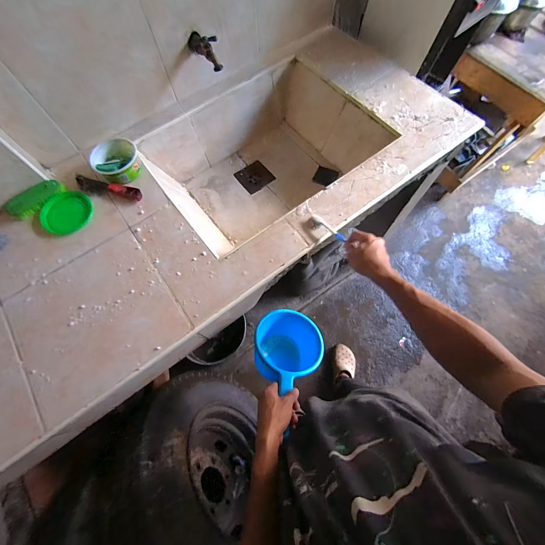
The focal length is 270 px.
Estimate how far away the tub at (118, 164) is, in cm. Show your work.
Edges: (87, 160), (140, 160)
Physical span ≈ 13.2 cm
Span in pixels = 140 − 87 = 53 px
Depth = focal length × physical span ÷ span in pixels = 270 × 13.2 ÷ 53 = 67.2 cm
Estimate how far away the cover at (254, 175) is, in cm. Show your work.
Edges: (241, 185), (266, 168)
Physical span ≈ 10.3 cm
Span in pixels = √((266 − 241)² + (185 − 168)²) = 30 px
Depth = focal length × physical span ÷ span in pixels = 270 × 10.3 ÷ 30 = 92.7 cm
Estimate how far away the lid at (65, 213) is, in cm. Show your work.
Edges: (38, 213), (93, 213)
Physical span ≈ 13.1 cm
Span in pixels = 93 − 38 = 55 px
Depth = focal length × physical span ÷ span in pixels = 270 × 13.1 ÷ 55 = 64.3 cm
